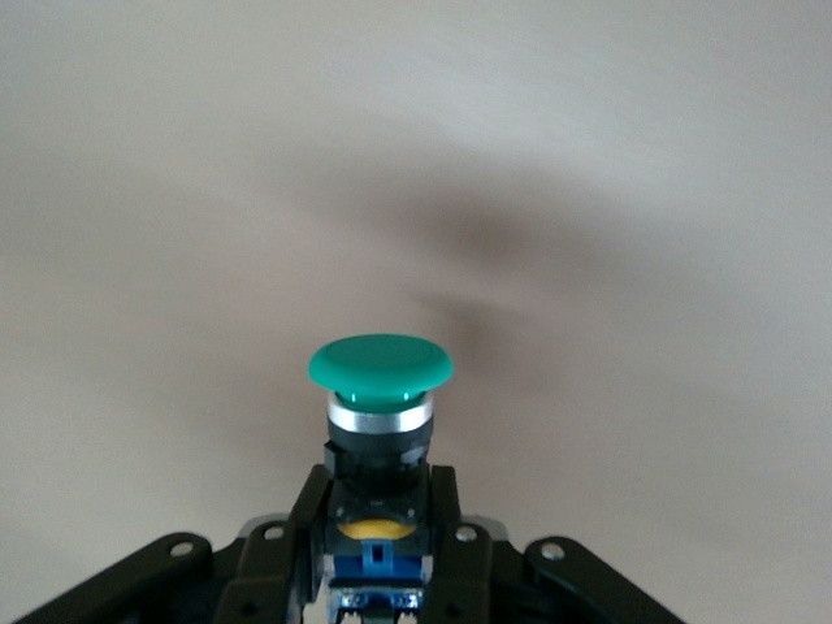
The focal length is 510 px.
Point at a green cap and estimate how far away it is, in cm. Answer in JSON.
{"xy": [380, 373], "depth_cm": 13.1}
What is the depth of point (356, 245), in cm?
25.9
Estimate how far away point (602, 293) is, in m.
0.246
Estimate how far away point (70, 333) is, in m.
0.304
